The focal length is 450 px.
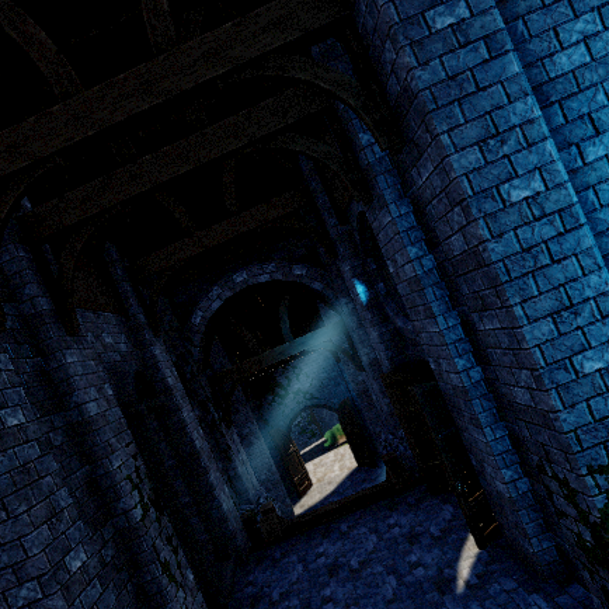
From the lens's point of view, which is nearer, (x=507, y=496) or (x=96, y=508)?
(x=96, y=508)

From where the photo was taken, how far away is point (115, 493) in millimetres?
5315

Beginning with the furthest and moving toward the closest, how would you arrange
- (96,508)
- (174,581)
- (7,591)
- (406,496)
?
(406,496) → (174,581) → (96,508) → (7,591)

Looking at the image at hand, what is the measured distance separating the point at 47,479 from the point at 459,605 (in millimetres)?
5275

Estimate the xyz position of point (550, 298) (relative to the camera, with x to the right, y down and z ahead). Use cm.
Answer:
(195, -2, 379)

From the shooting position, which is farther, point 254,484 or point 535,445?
point 254,484

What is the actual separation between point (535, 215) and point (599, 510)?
2.43m

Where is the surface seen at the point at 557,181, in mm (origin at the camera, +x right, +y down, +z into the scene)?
(1981, -931, 3876)

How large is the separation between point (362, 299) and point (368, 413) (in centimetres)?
1017

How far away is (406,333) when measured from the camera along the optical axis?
8265 millimetres

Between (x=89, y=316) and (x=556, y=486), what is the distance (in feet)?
23.1

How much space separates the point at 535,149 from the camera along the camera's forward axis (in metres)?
3.89

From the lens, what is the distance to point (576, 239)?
3843 mm

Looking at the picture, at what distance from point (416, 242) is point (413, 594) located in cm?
490

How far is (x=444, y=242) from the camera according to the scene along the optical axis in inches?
178

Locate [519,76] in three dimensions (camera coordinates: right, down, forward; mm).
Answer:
(1670, -1751, 3934)

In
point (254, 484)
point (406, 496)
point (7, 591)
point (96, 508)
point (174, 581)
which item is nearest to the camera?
point (7, 591)

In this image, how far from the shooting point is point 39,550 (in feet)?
11.4

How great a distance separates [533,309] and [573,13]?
8.38 ft

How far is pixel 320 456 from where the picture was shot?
26.3m

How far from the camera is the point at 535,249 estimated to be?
3.82 metres

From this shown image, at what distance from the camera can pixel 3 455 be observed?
3601 mm

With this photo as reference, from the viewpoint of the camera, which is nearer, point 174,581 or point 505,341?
point 505,341
